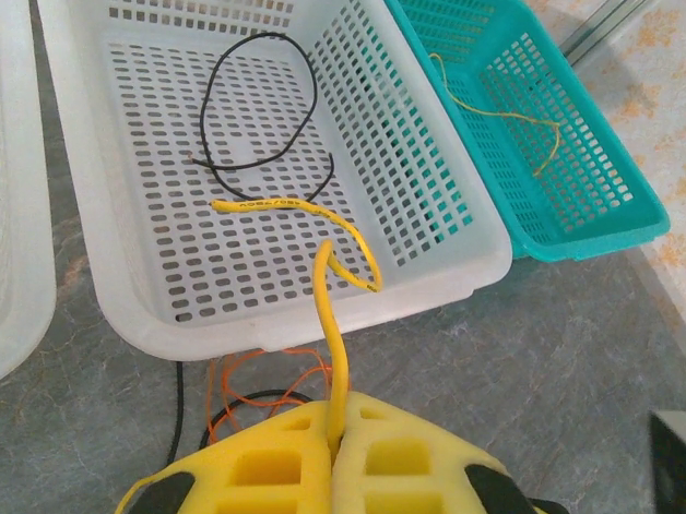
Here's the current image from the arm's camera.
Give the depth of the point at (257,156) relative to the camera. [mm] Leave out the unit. 368
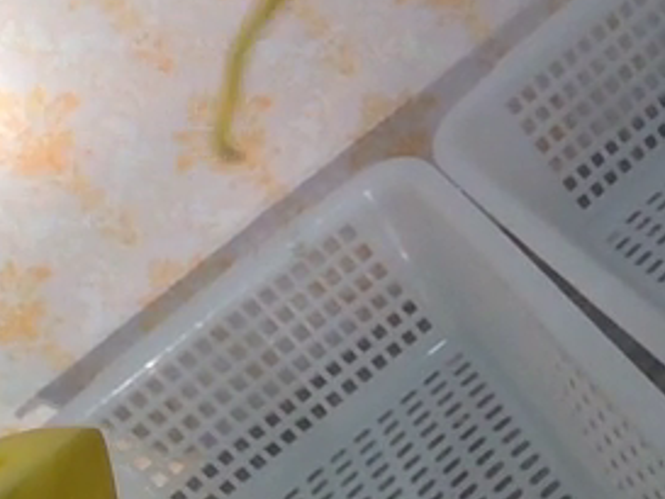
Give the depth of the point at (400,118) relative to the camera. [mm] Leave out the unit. 532
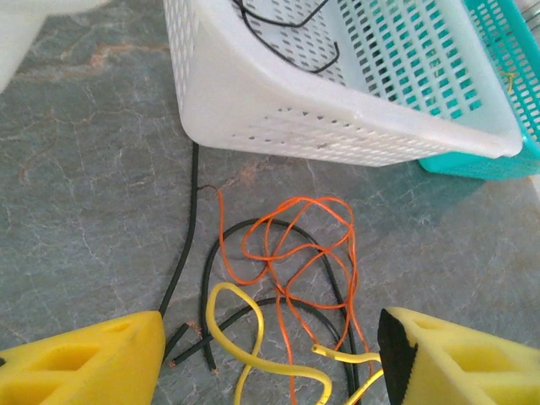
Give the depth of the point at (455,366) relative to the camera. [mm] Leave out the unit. 61
